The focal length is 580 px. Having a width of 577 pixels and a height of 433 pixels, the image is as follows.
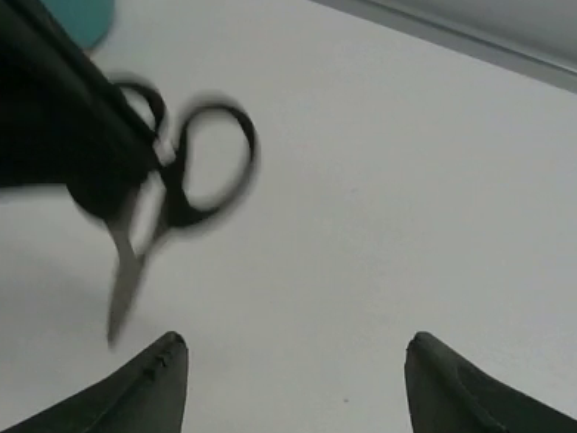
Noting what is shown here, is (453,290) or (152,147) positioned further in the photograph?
(453,290)

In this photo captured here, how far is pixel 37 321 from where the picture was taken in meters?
0.431

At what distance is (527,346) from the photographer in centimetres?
40.2

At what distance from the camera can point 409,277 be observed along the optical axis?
43.4 centimetres

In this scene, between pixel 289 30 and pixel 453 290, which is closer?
pixel 453 290

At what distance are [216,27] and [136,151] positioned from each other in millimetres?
454

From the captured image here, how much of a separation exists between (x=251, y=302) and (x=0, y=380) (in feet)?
0.612

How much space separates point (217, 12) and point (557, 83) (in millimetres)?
331

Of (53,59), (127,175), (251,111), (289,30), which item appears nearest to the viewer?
(53,59)

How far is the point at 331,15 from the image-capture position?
22.88 inches

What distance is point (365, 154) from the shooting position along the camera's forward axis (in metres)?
0.493

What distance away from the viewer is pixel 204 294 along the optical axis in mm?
435

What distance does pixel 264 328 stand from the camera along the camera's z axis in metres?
0.419

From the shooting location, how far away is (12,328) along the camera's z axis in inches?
16.86

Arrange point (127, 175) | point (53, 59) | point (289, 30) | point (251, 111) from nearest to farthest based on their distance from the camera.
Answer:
point (53, 59)
point (127, 175)
point (251, 111)
point (289, 30)

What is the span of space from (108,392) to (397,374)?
32.4cm

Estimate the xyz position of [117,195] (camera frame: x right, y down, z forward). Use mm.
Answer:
(-48, -6, 165)

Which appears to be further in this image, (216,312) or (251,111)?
(251,111)

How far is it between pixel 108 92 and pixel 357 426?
29.6 cm

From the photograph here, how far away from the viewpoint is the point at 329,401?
39.0 cm

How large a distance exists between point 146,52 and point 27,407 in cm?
33.7

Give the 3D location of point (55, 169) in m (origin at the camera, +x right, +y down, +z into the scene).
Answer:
(-0.060, -0.012, 0.153)

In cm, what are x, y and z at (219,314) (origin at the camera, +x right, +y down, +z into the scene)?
(-5.1, 7.2, 42.7)
